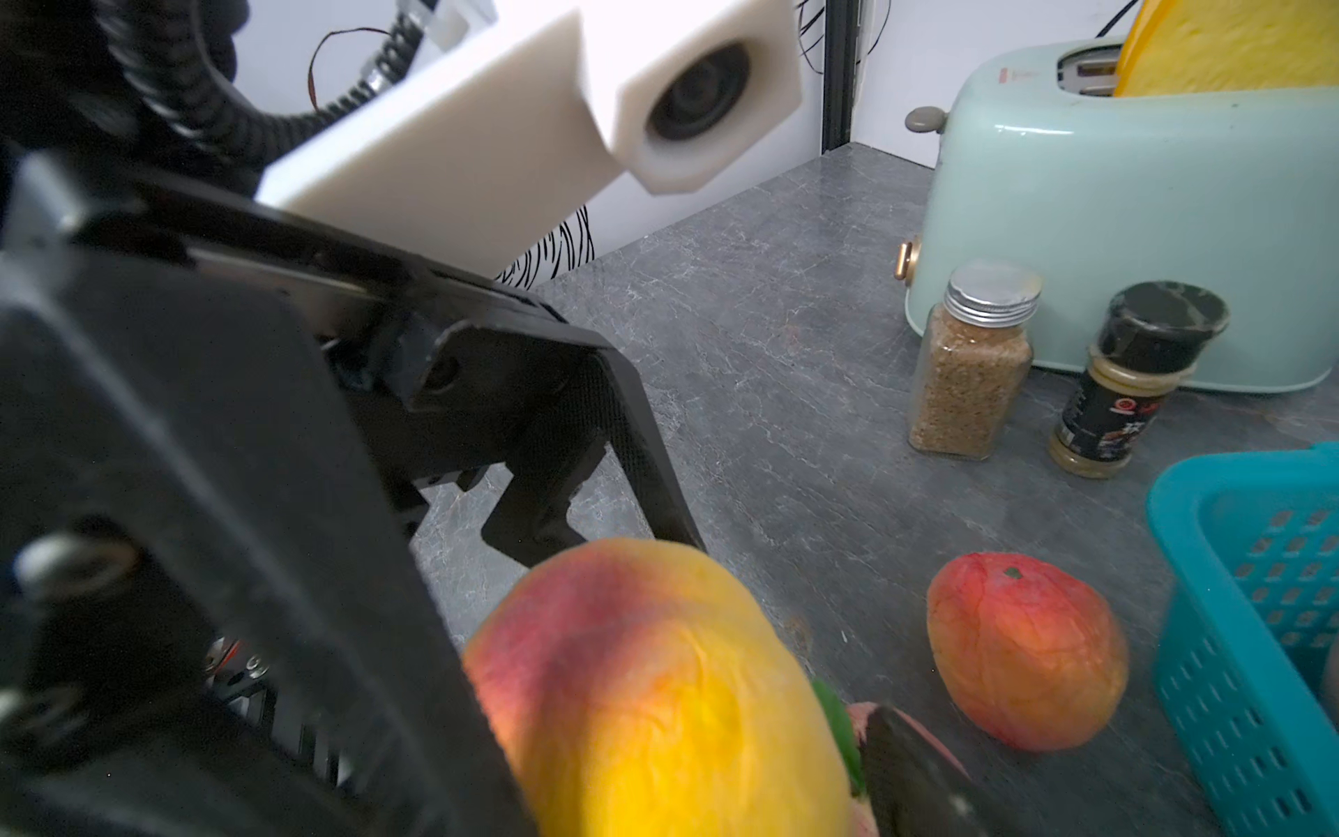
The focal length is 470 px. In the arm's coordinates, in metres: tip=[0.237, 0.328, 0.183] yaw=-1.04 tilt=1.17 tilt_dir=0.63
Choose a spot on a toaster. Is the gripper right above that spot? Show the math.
Toaster: at (1090, 187)
Where the gripper would land: (658, 683)
Offset right in the picture ≈ 0.224 m
Offset up in the picture ≈ 0.232 m
Picture right, in the arm's axes = (cos(yaw), sin(yaw)) = (cos(-1.04), sin(-1.04)) = (0.506, -0.862)
Picture up, in the arm's axes = (-sin(yaw), cos(yaw)) = (0.862, 0.506)
Move = offset right · picture right + offset up · picture up = 0.224 · (0.506, -0.862) + 0.232 · (0.862, 0.506) = (0.313, -0.076) m
Goal = tip + move = (0.237, 0.328) + (0.313, -0.076) = (0.550, 0.252) m
Length of the move = √(0.313² + (-0.076)²) = 0.322 m
Lined up (within 0.02 m)? 0.322 ≥ 0.02, so no
